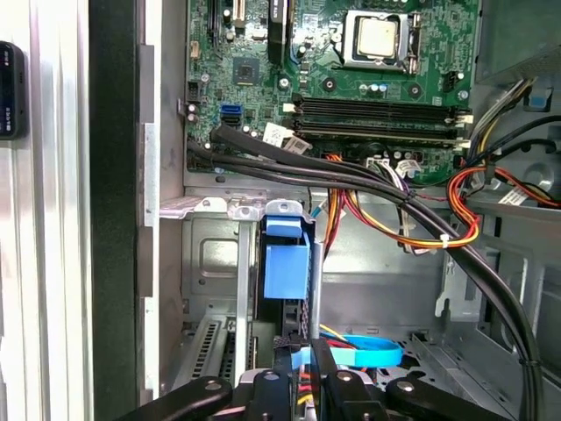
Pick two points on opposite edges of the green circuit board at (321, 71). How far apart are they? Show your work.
Real span ≈ 24.5 cm
Edges: (187, 71), (471, 71)
Span in the image = 471 - 187 = 284 px
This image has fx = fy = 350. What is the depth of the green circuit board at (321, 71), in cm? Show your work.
Depth = focal length × real span / span in the image = 350 × 24.5 / 284 = 30.2 cm
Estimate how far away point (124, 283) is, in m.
0.146
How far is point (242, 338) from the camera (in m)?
0.172
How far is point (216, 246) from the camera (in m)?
0.318
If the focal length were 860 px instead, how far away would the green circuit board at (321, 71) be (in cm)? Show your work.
Depth = focal length × real span / span in the image = 860 × 24.5 / 284 = 74.2 cm
